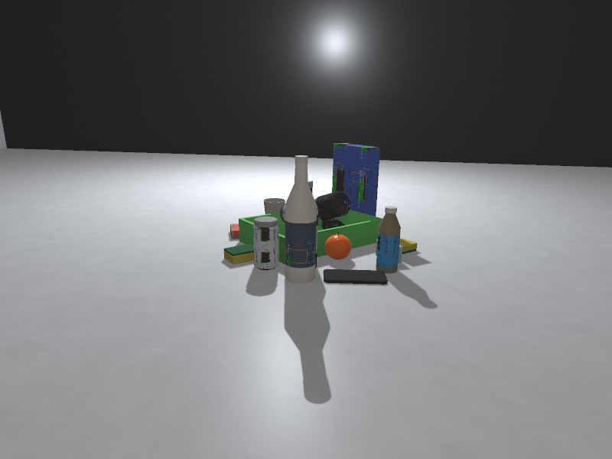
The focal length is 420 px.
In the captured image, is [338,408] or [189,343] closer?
[338,408]

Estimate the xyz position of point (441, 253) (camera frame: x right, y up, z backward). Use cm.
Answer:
(40.4, -7.2, -123.9)

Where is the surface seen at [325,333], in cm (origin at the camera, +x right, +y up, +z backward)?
(3.7, -19.4, -78.0)

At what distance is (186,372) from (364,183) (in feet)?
2.947

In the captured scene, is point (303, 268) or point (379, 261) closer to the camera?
point (303, 268)

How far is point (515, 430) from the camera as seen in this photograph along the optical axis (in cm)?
54.7

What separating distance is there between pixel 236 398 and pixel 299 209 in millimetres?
466

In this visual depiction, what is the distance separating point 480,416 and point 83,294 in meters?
0.824

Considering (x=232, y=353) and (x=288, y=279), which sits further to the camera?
(x=288, y=279)

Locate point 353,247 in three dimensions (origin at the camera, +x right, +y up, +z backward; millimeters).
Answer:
(146, -55, -1273)

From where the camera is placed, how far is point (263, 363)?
68.2 centimetres

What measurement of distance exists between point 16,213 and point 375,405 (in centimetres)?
163.4

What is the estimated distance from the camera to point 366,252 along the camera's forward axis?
124.1 centimetres

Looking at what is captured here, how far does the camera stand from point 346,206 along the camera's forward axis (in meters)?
1.346

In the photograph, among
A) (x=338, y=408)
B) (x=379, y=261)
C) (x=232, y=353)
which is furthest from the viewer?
(x=379, y=261)

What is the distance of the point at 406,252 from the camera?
48.57 inches

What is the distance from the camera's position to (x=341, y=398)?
60.1cm

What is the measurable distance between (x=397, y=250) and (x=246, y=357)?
52.4 centimetres

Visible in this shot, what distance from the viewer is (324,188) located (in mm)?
2271

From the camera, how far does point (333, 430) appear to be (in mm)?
542

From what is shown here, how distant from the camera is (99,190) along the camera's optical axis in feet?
6.900

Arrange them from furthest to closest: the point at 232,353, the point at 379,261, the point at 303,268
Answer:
the point at 379,261
the point at 303,268
the point at 232,353

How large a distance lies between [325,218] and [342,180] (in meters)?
0.184
